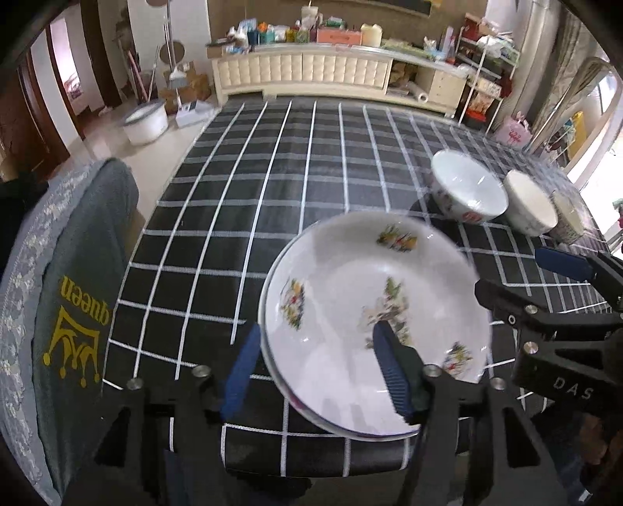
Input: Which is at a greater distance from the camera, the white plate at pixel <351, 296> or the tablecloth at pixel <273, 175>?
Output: My answer is the tablecloth.
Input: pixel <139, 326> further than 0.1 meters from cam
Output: yes
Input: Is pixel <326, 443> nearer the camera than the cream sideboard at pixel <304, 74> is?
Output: yes
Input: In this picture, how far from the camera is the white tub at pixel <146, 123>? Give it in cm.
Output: About 96.6 centimeters.
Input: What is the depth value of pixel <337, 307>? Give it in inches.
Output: I'd say 7.3 inches.
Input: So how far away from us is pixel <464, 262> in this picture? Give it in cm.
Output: I'd say 18.2 centimeters.
